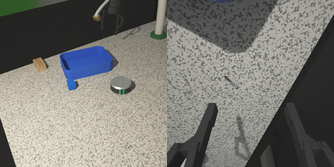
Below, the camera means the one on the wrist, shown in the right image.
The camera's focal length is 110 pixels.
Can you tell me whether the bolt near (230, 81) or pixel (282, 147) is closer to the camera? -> That would be the bolt near (230, 81).
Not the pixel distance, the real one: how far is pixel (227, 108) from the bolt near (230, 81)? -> Approximately 7.3 centimetres.
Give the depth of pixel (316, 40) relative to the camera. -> It's 18.9 centimetres away.
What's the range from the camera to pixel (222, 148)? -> Somewhere near 34.0 centimetres.
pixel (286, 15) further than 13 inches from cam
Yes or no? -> No.
